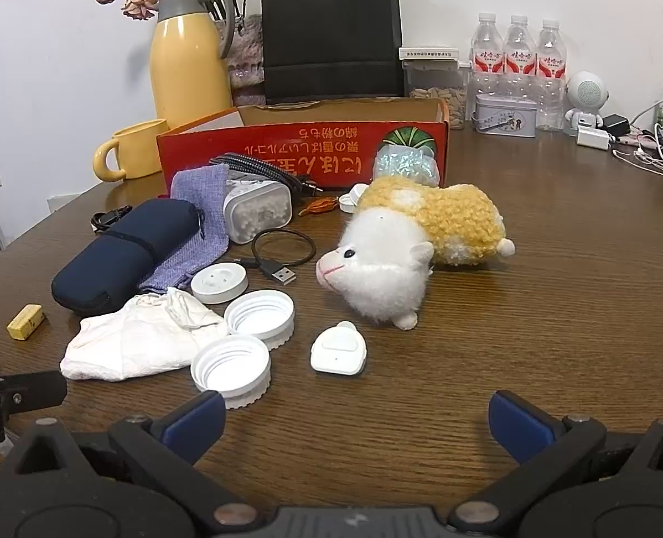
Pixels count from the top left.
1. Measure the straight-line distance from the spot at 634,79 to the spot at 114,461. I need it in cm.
95.1 cm
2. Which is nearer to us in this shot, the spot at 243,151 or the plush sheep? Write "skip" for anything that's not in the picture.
the plush sheep
